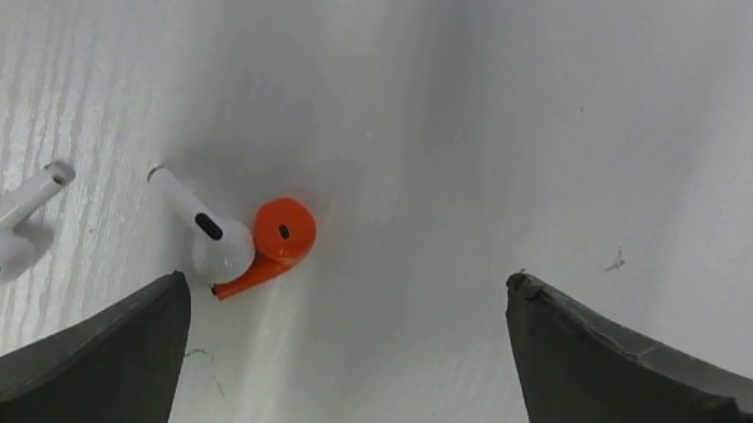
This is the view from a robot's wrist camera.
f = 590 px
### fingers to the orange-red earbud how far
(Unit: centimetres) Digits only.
2.1

